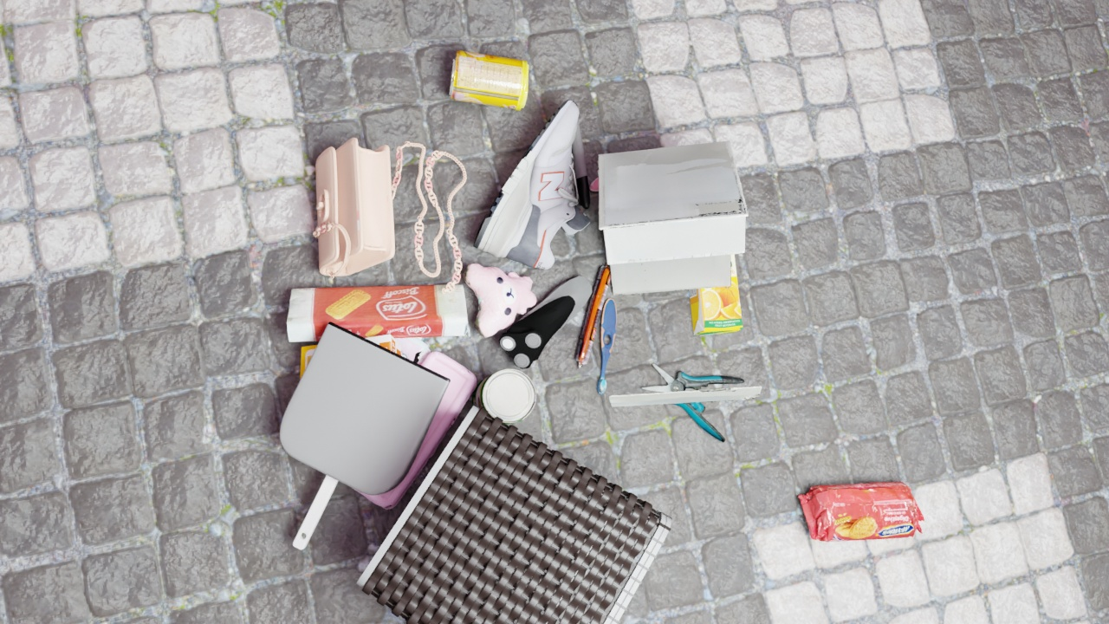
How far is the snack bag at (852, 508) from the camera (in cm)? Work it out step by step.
Edges: (803, 514), (920, 508)
Actual size ≈ 16.2 cm
Size in pixels = √((920 - 803)² + (514 - 508)²) = 117 px
Focal length ≈ 800 px
Depth = focal length × actual size / size in pixels = 800 × 16.2 / 117 = 110.8 cm
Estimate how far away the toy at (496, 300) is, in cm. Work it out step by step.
Edges: (489, 266), (489, 337)
Actual size ≈ 9.4 cm
Size in pixels = 337 - 266 = 71 px
Depth = focal length × actual size / size in pixels = 800 × 9.4 / 71 = 105.9 cm
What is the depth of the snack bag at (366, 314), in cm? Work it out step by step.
Edges: (287, 315), (467, 311)
Actual size ≈ 23.0 cm
Size in pixels = √((467 - 287)² + (315 - 311)²) = 180 px
Depth = focal length × actual size / size in pixels = 800 × 23.0 / 180 = 102.2 cm
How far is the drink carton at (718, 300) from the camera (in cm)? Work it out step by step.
Edges: (732, 256), (732, 332)
Actual size ≈ 10.7 cm
Size in pixels = 332 - 256 = 76 px
Depth = focal length × actual size / size in pixels = 800 × 10.7 / 76 = 112.6 cm
